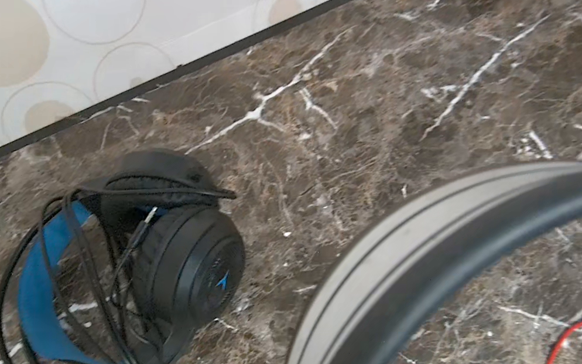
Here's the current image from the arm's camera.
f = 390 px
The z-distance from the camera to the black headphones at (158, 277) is 28.9 cm.
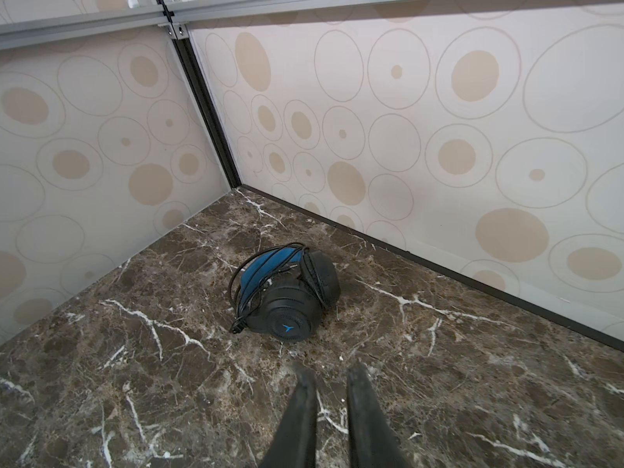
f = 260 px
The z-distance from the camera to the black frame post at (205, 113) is 75.3 cm.
